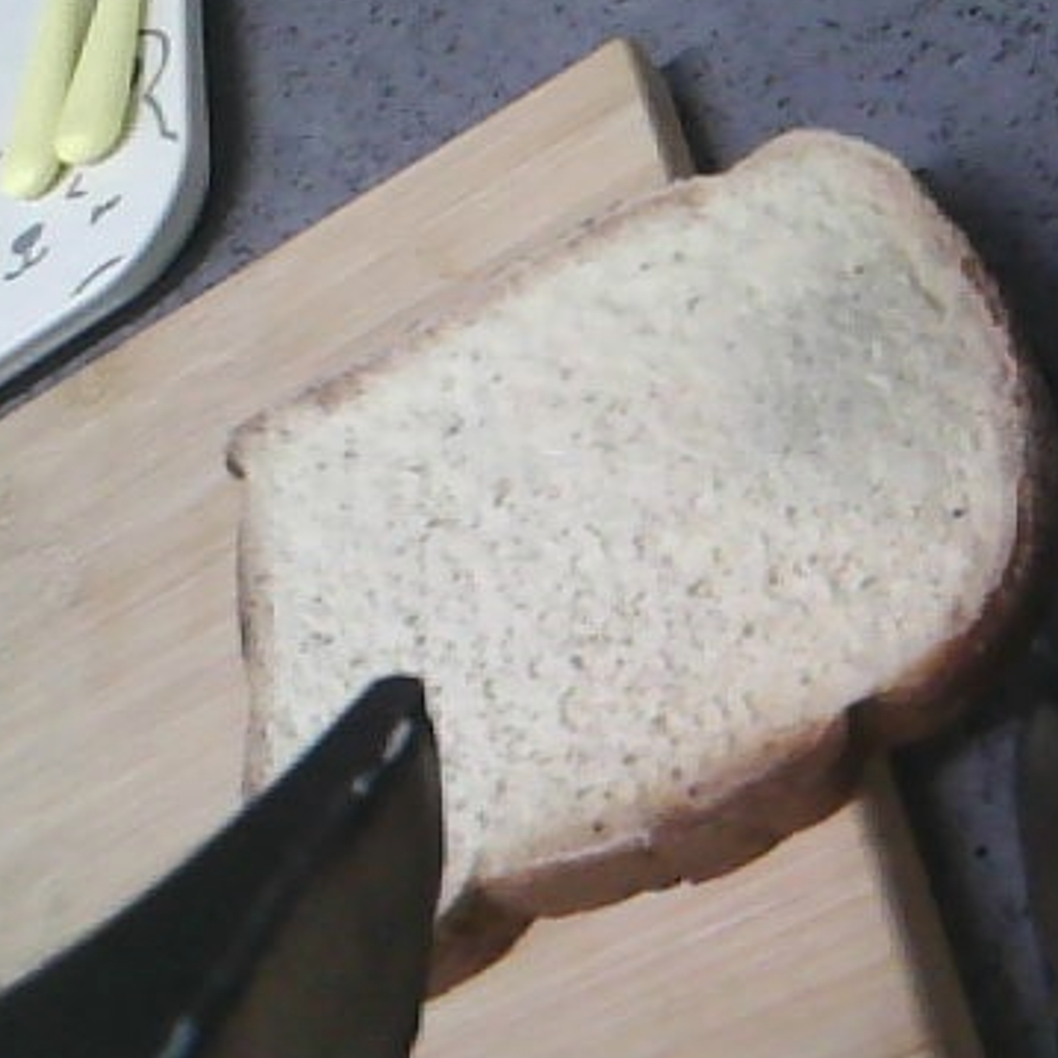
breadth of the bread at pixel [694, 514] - 5.4 inches
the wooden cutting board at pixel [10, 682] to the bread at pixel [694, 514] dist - 6.7 inches
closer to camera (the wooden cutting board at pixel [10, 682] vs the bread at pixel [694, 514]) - the bread
